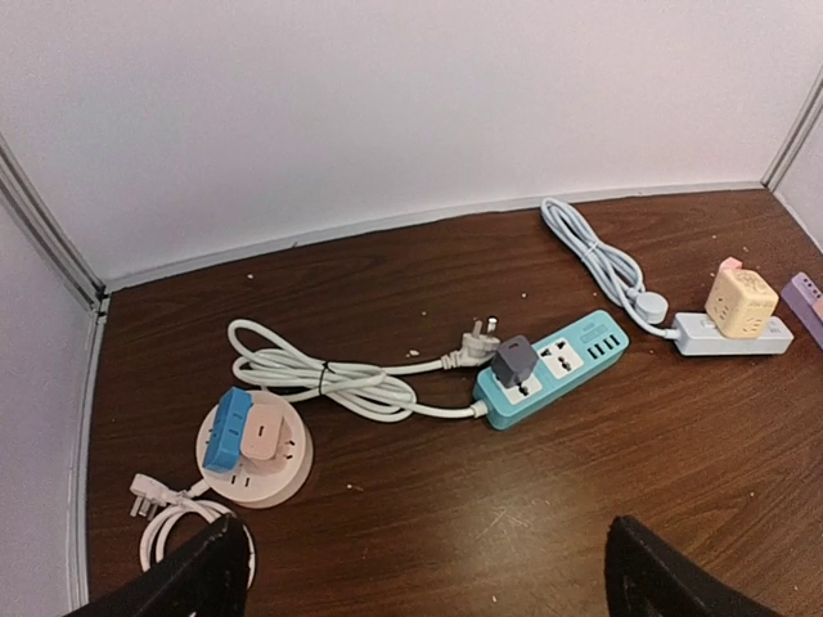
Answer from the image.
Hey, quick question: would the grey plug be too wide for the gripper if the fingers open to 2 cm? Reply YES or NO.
YES.
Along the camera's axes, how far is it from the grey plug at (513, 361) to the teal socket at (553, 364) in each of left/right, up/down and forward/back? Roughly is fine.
Right: 5 cm, down: 1 cm, forward: 4 cm.
